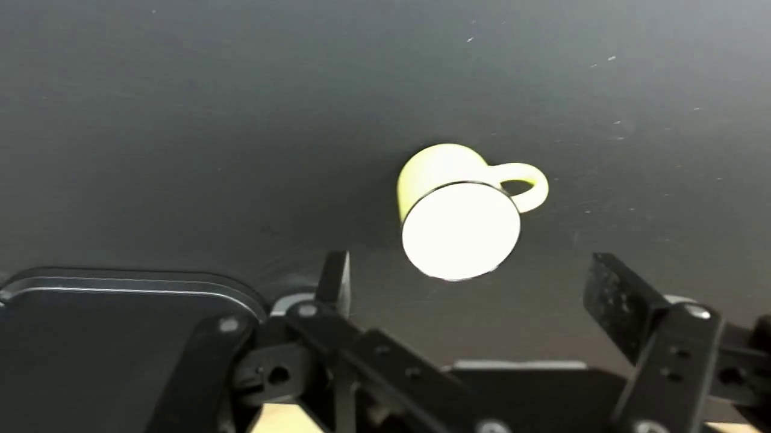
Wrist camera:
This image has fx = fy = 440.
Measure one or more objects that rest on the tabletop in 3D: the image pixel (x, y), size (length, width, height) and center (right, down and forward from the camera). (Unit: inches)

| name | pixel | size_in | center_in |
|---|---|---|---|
| yellow mug | [458, 221] | [4.4, 3.3, 3.8] | [2.5, -0.8, 14.6] |

